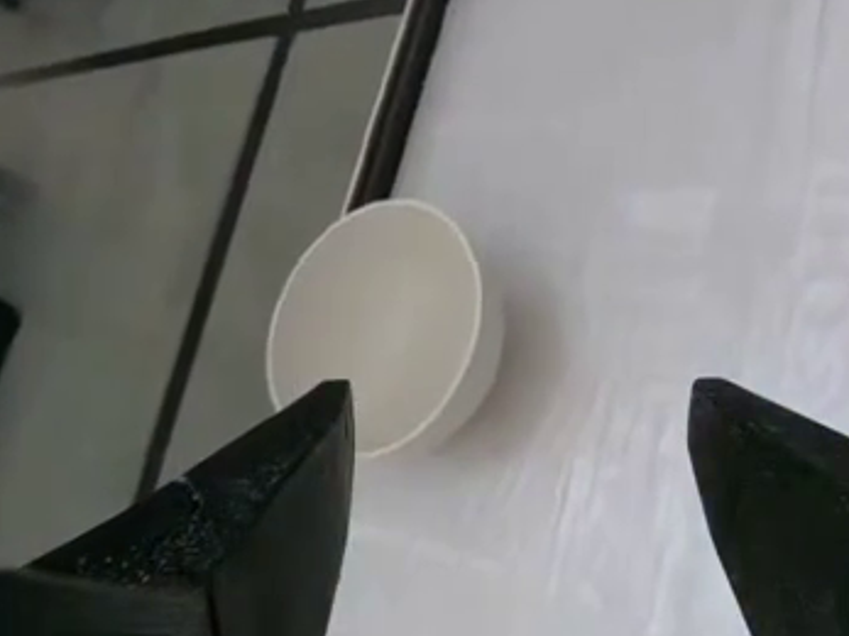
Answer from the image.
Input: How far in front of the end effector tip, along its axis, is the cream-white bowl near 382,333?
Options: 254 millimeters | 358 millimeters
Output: 358 millimeters
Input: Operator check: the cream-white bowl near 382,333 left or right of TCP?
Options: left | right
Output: left
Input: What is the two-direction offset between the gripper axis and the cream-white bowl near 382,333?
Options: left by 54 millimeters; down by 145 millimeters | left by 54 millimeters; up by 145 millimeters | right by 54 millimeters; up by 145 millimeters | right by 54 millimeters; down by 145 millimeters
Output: left by 54 millimeters; down by 145 millimeters
